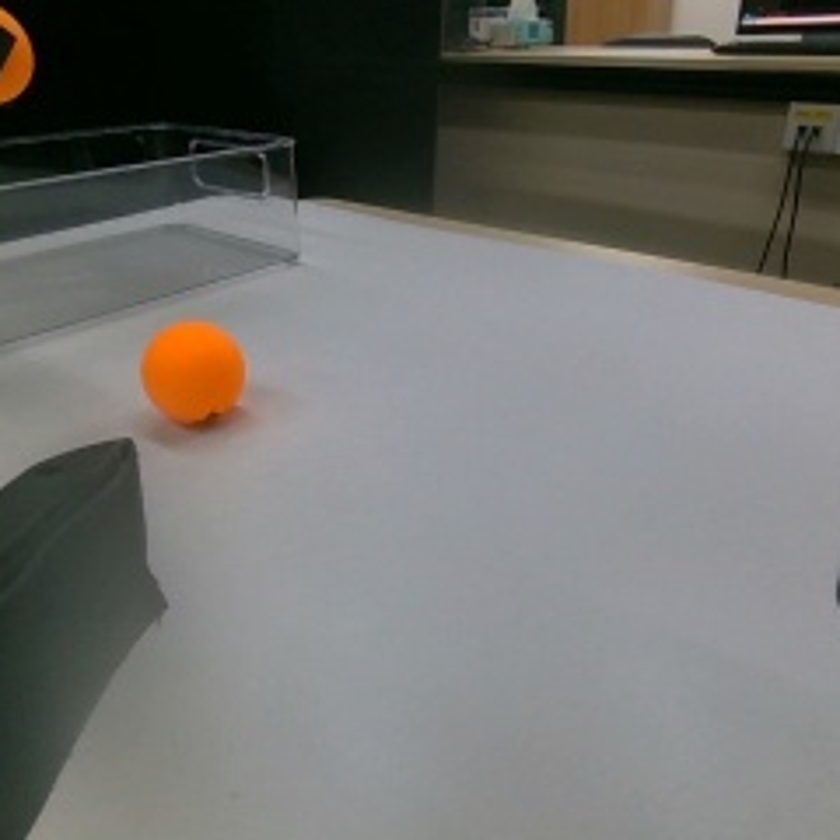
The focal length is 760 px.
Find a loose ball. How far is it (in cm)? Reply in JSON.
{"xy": [194, 372], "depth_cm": 28.4}
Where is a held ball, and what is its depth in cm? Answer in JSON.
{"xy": [15, 71], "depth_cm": 30.6}
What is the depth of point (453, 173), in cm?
189.2
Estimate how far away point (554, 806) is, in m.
0.156
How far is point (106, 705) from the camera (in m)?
0.181
